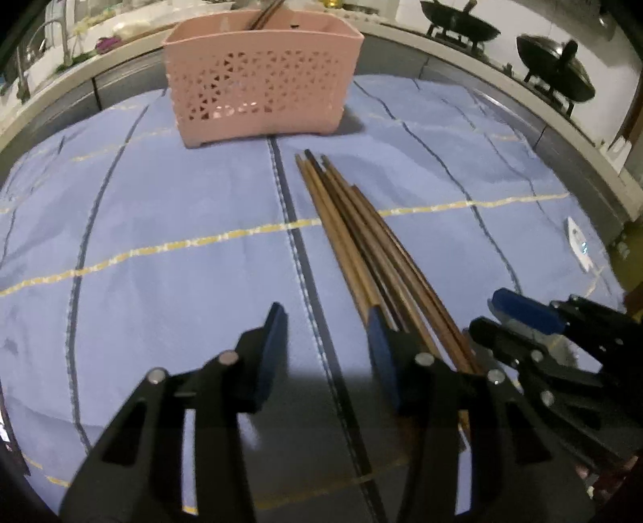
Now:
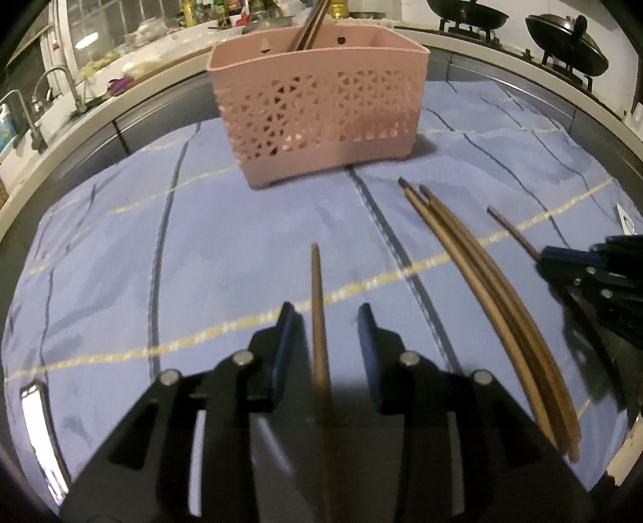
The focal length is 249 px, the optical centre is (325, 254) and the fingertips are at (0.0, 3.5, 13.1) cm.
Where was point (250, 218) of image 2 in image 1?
[175, 171]
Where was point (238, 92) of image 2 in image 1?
[183, 63]
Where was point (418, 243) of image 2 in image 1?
[308, 203]
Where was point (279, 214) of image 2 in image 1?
[198, 171]
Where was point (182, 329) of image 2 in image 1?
[102, 257]
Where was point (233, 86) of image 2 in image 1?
[180, 58]
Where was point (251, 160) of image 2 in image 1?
[185, 122]
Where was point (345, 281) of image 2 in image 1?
[233, 227]
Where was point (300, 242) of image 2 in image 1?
[208, 195]
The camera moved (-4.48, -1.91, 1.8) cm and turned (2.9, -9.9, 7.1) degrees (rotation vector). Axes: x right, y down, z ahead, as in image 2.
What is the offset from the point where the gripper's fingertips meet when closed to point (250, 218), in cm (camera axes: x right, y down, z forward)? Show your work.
Match in image 1: (175, 171)
Lens distortion: too large to triangulate
Depth by eye ~ 17.3 cm
Right of the camera ~ -5.4 cm
Down from the camera ~ -2.6 cm
Offset = (right, down, depth) - fingertips = (-5.4, -2.6, 17.3) - (0.0, 3.5, 13.1) = (-5.4, -6.1, 4.2) cm
Between the fingers? no
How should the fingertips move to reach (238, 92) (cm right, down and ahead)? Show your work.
Match in image 1: (183, 63)
Lens distortion: too large to triangulate
Depth by eye ~ 12.6 cm
Right of the camera ~ -5.5 cm
Down from the camera ~ -10.2 cm
Offset = (right, down, depth) - fingertips = (-5.5, -10.2, 12.6) - (0.0, 3.5, 13.1) = (-5.5, -13.7, -0.5) cm
Between the fingers? no
